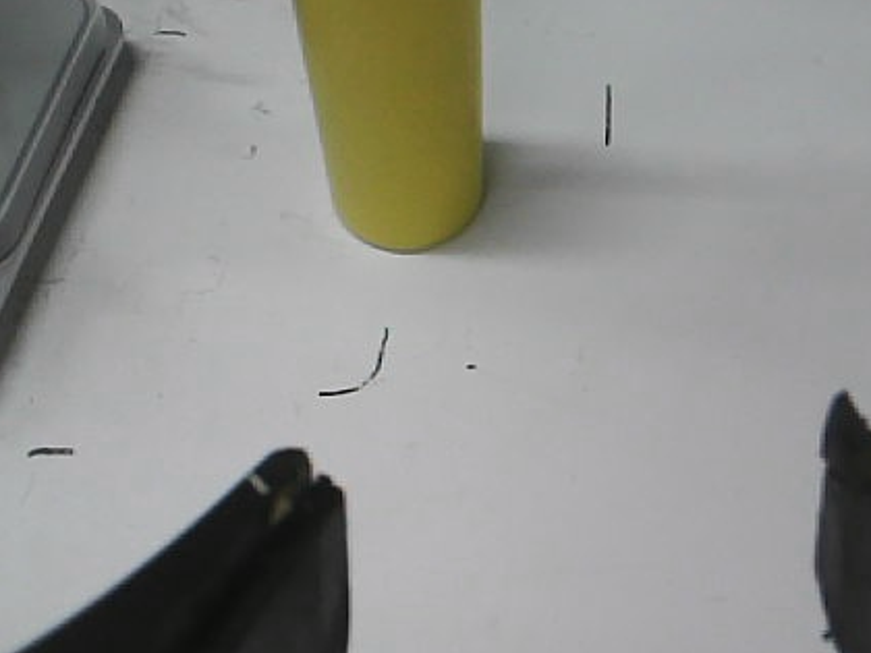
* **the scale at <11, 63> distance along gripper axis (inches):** 12.3
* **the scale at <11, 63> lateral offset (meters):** left: 0.224
